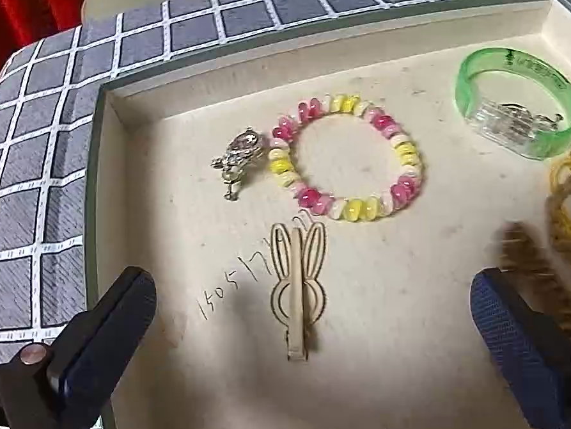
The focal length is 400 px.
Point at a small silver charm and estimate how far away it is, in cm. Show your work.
Location: (245, 146)
Edge pixels: (223, 181), (255, 130)
Apparent span = √((255 − 223)² + (181 − 130)²) = 60 px
Actual span ≈ 2.8 cm
Distance = focal length × actual span ÷ apparent span = 400 × 2.8 ÷ 60 = 18.7 cm
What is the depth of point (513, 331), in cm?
7.9
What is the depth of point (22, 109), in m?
0.22
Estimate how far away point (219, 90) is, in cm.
20.0
